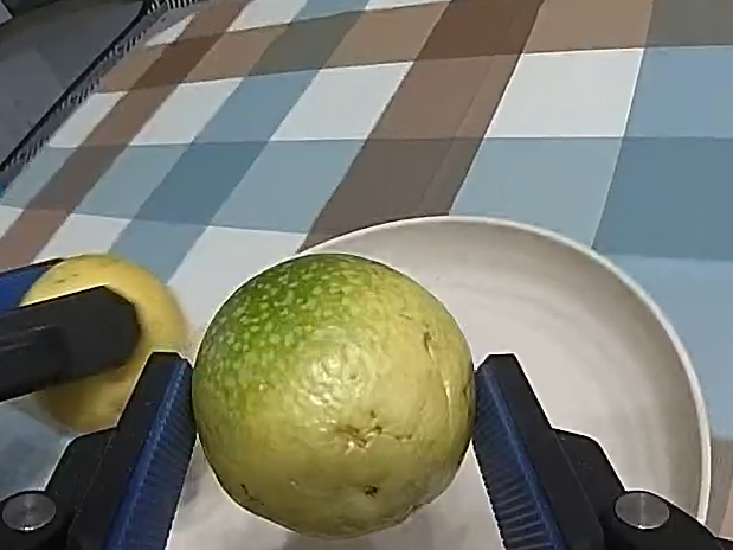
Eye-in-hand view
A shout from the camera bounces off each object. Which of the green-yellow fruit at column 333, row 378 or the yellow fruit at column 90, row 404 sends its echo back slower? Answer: The yellow fruit
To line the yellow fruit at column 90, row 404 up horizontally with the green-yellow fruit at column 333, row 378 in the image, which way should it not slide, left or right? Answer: Left
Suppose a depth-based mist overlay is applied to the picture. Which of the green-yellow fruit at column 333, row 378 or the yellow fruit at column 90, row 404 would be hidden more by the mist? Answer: The yellow fruit
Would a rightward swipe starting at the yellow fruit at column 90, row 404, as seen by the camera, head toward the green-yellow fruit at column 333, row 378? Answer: Yes
